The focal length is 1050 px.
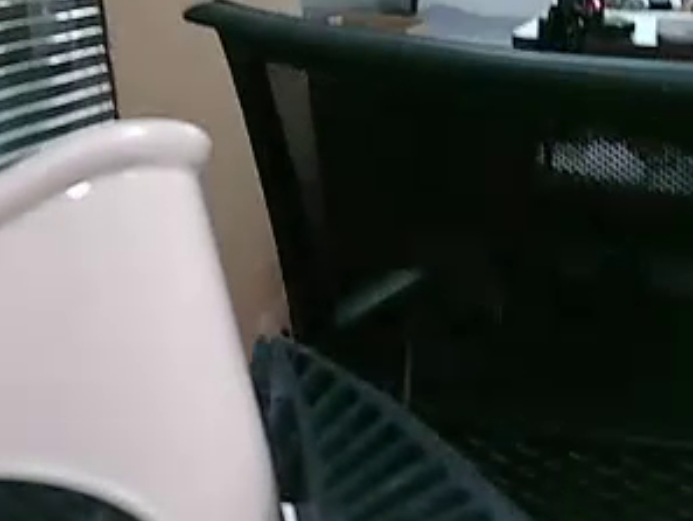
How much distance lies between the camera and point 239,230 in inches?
57.60

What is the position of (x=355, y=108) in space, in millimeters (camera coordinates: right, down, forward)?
(6, -91, 629)

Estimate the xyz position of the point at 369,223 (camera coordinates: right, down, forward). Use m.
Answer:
(0.015, -0.024, 0.689)

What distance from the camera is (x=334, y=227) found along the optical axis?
708 mm

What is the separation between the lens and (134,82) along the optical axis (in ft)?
4.029

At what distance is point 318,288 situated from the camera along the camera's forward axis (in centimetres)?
75.7

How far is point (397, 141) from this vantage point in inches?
24.81

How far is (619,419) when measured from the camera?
67.4 cm

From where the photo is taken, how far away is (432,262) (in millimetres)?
679

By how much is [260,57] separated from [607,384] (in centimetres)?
29.4

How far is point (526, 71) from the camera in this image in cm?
55.1

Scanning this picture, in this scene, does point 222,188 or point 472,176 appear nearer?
point 472,176

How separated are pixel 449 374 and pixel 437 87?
214 mm

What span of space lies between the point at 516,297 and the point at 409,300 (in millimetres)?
75

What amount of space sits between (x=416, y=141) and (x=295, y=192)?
129mm

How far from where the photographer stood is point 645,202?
1.919 feet

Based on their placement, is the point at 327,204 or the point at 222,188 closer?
the point at 327,204

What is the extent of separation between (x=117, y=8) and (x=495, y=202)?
0.713 meters

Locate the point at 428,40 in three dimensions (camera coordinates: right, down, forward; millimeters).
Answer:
(45, -121, 580)

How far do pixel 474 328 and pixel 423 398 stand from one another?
0.229 feet

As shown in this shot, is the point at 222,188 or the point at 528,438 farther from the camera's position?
the point at 222,188
